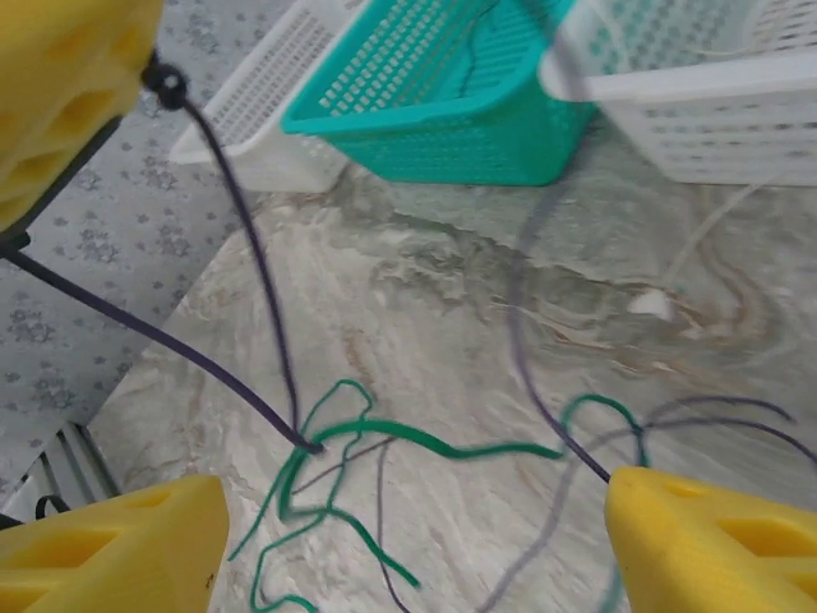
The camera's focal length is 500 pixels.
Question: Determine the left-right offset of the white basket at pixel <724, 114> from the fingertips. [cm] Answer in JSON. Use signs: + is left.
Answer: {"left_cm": -13.4}

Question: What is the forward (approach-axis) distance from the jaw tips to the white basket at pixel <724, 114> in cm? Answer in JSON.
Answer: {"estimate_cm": 15.6}

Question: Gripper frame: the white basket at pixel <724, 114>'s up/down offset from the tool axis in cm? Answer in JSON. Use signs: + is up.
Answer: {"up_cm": 5.6}

